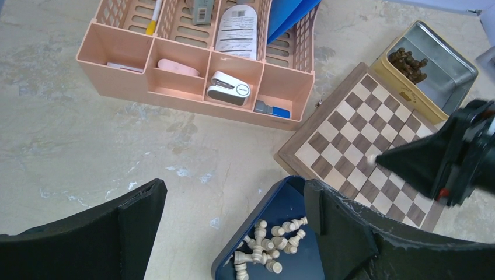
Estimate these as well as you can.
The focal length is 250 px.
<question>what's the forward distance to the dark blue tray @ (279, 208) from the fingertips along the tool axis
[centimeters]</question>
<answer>11.0 cm.</answer>
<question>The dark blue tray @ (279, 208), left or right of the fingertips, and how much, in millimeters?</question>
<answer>Right by 52 mm.</answer>
